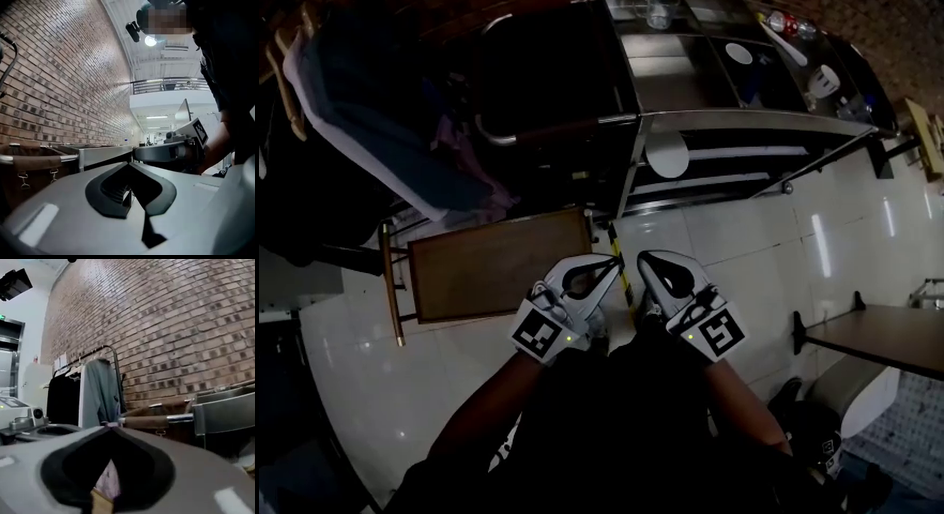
Query: what is distance of point (137, 341) to the camera
(Unit: centimeters)
Result: 87.1 centimeters, roughly.
Query: what is distance of point (189, 354) to the camera
(Unit: centimeters)
Result: 67.7 centimeters, roughly.
Query: what is distance of point (44, 341) to the camera
(Unit: centimeters)
Result: 208.7 centimeters, roughly.
Query: what is distance of point (116, 303) to the camera
(Unit: centimeters)
Result: 96.9 centimeters, roughly.
